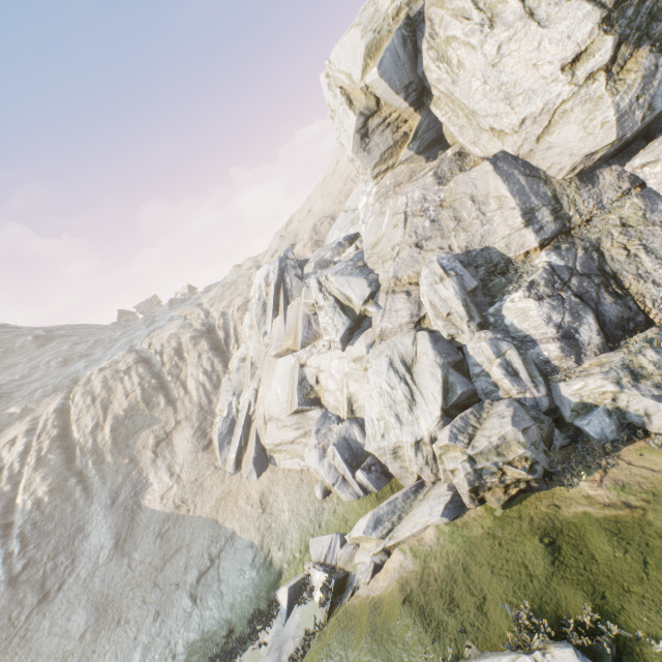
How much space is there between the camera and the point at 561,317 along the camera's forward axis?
12.9 metres

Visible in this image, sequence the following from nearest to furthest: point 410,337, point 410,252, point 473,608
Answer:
point 473,608
point 410,337
point 410,252

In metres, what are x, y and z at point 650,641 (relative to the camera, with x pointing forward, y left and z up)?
(6.24, -6.02, -5.86)

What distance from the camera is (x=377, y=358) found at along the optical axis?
17406 mm

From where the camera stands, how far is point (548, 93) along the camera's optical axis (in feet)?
43.6

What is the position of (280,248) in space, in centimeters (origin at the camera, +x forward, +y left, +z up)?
(4950, 750, 1230)

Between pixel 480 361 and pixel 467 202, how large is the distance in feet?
27.1

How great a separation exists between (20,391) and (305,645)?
54.2 metres

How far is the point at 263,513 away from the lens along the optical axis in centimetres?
1838

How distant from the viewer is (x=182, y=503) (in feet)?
72.3

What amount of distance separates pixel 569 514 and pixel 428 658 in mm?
5416

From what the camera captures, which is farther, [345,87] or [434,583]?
[345,87]

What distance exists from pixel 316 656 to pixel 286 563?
16.5 feet

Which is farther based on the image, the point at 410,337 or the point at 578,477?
the point at 410,337

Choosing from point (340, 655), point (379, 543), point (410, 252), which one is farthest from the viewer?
point (410, 252)

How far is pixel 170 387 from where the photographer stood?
110 feet

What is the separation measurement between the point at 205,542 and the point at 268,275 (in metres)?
18.9

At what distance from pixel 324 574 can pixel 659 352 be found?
1436 cm

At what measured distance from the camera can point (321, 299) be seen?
823 inches

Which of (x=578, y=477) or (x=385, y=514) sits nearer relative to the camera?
(x=578, y=477)

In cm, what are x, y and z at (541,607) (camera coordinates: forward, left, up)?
(774, -492, -647)

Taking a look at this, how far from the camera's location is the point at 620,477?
9.55m

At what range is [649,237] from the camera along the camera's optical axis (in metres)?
12.6
